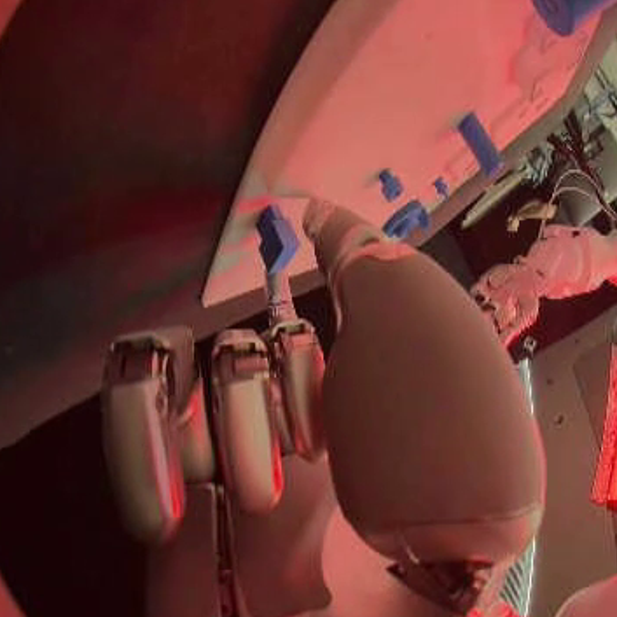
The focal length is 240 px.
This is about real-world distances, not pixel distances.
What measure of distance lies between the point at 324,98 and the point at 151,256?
10.6 cm

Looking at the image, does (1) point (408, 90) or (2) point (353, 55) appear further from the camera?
(1) point (408, 90)

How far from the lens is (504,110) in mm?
147

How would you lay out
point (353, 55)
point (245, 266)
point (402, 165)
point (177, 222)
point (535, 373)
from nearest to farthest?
1. point (353, 55)
2. point (177, 222)
3. point (402, 165)
4. point (245, 266)
5. point (535, 373)

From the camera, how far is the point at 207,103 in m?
0.070

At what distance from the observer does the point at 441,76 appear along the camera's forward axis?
7.9 cm

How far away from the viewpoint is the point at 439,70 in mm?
75

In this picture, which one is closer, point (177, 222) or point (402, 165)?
point (177, 222)

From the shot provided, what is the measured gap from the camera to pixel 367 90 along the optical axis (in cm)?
7.4

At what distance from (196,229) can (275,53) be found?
83 mm

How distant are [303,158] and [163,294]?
11.9 centimetres

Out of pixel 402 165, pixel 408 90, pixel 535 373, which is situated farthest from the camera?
pixel 535 373

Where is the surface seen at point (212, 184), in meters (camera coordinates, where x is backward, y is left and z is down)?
(-0.103, 0.047, -0.047)

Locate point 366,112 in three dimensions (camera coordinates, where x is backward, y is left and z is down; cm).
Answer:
(-8.5, -2.2, -6.7)

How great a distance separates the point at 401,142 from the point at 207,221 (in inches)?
4.50

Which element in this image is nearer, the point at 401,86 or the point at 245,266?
the point at 401,86

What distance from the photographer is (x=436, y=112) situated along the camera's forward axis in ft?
0.335

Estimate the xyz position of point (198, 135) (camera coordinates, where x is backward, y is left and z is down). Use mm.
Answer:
(-79, 45, -53)

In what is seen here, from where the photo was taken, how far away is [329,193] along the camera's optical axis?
0.410 ft

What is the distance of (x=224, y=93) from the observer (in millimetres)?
70

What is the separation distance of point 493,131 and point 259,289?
0.955 ft

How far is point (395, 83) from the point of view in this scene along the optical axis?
7.5cm

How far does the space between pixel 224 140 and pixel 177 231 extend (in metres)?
0.048
